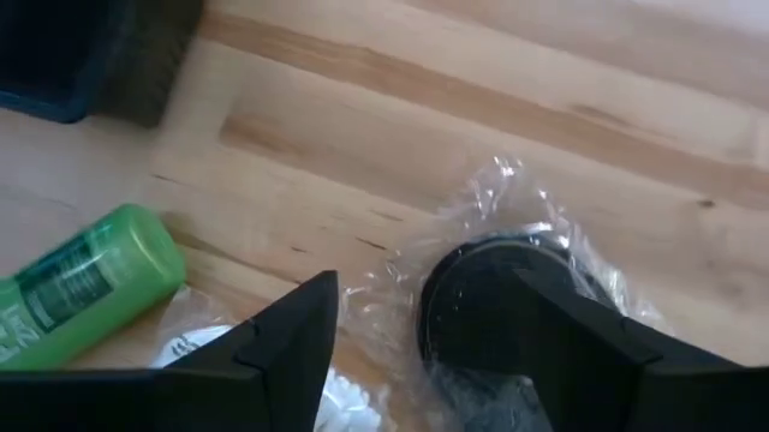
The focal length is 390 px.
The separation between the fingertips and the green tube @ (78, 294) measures 12.4 cm.
